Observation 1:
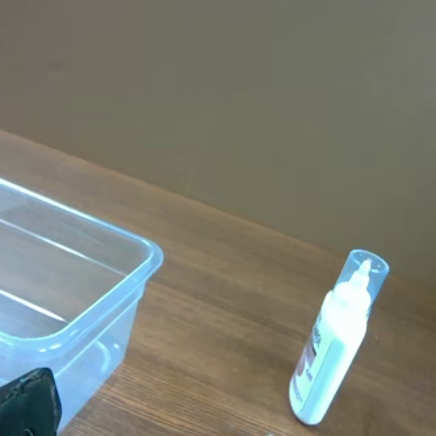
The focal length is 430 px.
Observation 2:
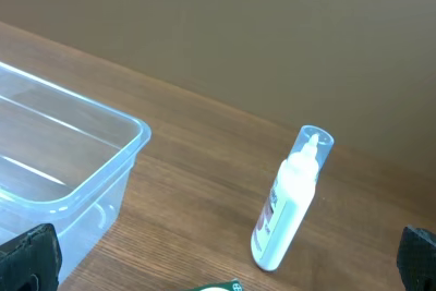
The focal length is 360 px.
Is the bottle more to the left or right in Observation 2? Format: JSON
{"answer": "right"}
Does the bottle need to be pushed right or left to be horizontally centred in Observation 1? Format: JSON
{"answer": "left"}
